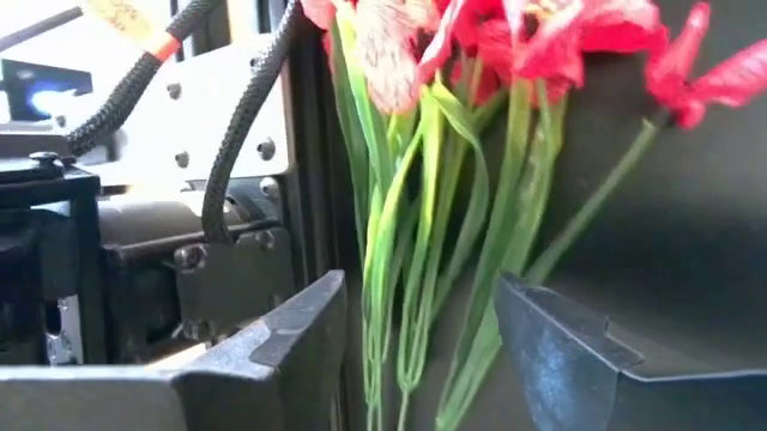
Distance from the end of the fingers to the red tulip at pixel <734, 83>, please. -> 88 millimetres
